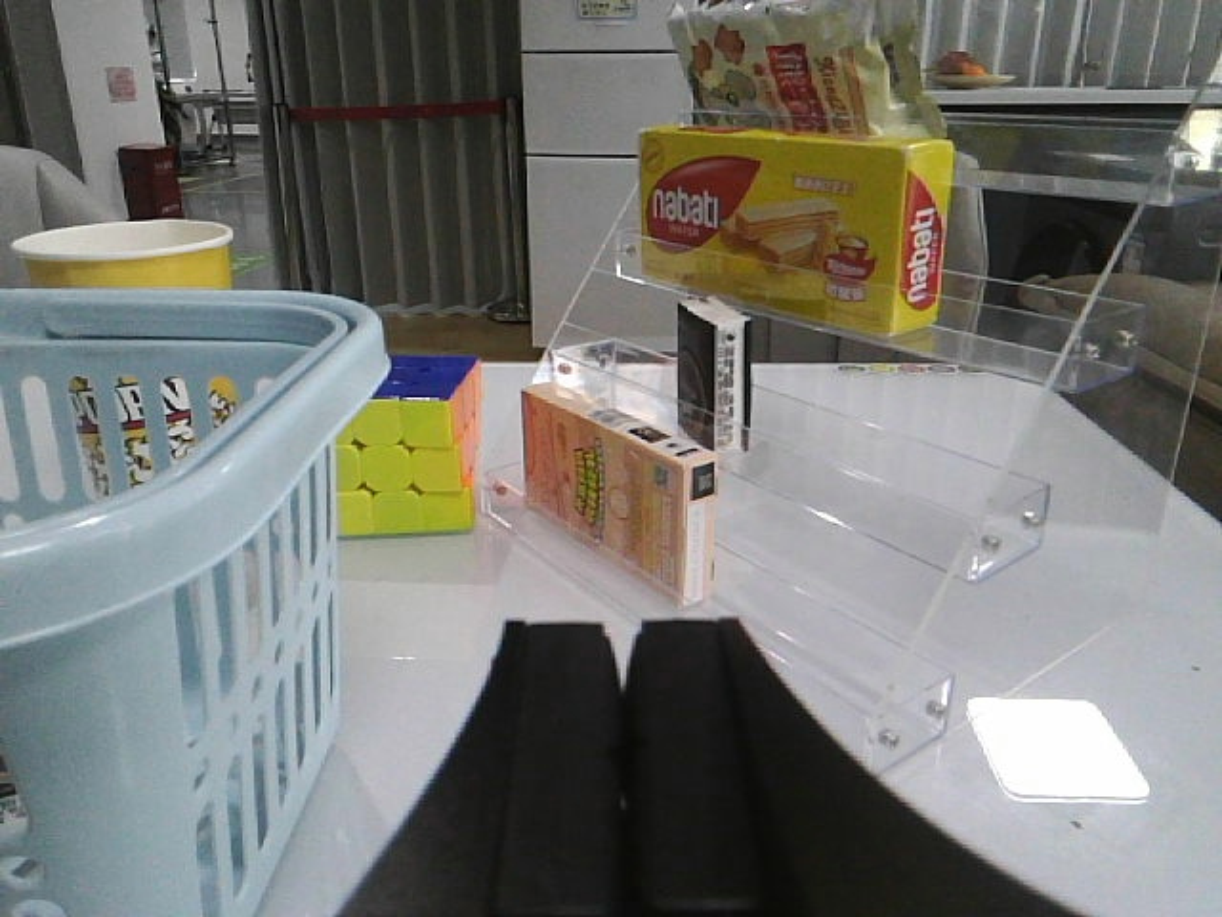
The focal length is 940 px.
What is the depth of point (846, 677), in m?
0.450
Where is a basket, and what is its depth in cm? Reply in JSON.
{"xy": [172, 629], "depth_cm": 22.8}
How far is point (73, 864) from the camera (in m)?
0.228
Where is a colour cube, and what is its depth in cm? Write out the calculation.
Location: (409, 449)
Edge pixels: (408, 356), (408, 532)
Apparent span = 532 - 356 = 176 px
Physical span ~ 11.5 cm
Distance = focal length * physical span / apparent span = 940 * 11.5 / 176 = 61.4 cm
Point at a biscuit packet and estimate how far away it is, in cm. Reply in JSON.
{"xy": [783, 65], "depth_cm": 51.2}
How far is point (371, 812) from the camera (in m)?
0.368
